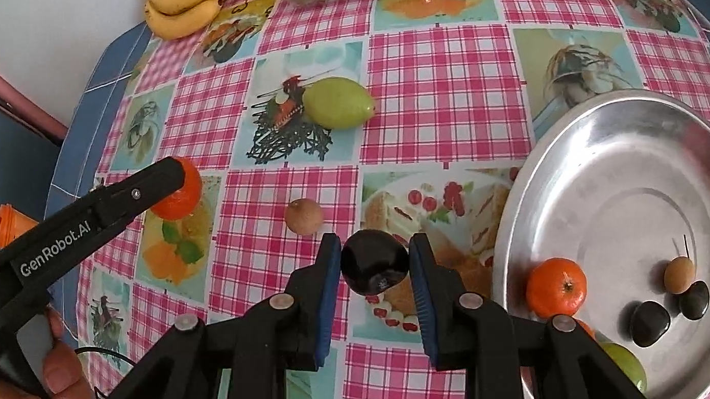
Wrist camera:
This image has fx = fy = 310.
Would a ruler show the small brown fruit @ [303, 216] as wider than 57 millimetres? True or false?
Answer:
False.
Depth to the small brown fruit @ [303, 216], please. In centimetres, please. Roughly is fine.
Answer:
20 centimetres.
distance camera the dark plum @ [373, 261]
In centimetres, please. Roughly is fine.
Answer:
Maybe 12 centimetres.
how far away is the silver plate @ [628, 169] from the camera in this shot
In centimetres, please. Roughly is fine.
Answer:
The depth is 17 centimetres.
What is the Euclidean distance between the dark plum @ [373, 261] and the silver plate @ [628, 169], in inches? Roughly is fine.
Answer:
~8 inches
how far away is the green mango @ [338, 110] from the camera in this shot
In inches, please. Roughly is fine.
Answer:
Estimated at 9 inches.
